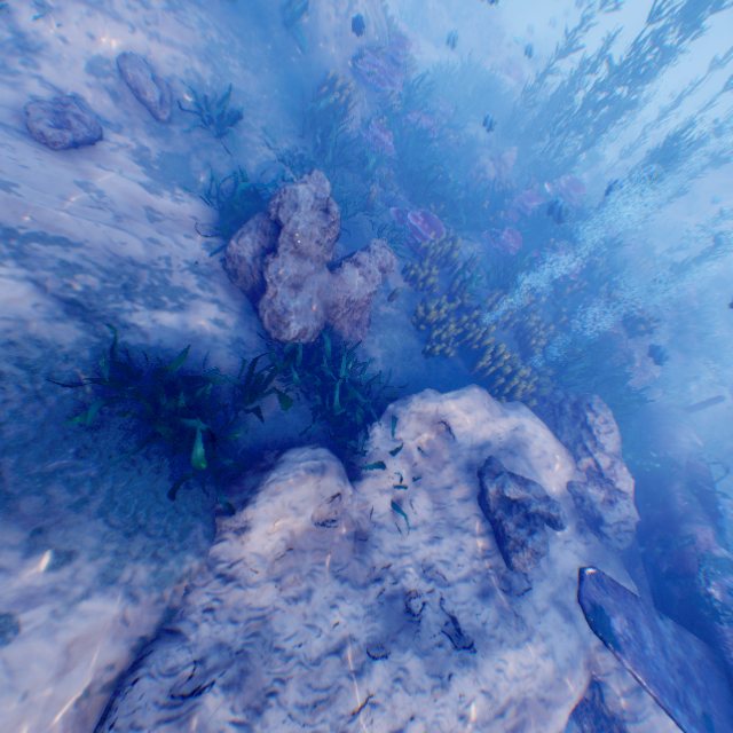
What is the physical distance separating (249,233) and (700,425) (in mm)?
15766

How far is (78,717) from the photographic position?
3.06 meters

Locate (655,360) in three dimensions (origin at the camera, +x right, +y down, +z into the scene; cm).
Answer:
(787, -17, 997)

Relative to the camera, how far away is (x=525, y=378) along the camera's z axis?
9195 millimetres

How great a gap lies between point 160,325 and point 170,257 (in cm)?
155

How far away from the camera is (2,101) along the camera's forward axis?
609 centimetres

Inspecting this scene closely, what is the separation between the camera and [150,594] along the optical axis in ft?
12.1

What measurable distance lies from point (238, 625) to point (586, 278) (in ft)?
46.1

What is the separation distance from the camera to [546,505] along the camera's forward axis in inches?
223

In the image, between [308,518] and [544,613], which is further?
[544,613]

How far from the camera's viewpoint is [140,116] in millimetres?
7430

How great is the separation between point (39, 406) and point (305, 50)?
11.4 meters

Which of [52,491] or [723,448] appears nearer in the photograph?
[52,491]

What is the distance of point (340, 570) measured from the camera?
4738 millimetres

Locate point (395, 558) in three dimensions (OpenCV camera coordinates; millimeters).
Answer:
(423, 2777, 5305)

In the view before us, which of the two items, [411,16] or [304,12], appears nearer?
[304,12]

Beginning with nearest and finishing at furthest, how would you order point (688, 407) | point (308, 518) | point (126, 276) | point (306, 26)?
point (308, 518)
point (126, 276)
point (306, 26)
point (688, 407)

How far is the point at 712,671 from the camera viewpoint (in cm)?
480

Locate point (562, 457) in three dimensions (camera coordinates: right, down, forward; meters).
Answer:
(4.04, 1.87, 7.54)

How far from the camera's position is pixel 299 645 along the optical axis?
157 inches

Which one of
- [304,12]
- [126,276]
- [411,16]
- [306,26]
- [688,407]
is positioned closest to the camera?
[126,276]

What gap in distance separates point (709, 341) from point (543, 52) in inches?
1725

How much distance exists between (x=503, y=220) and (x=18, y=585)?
13.9 m
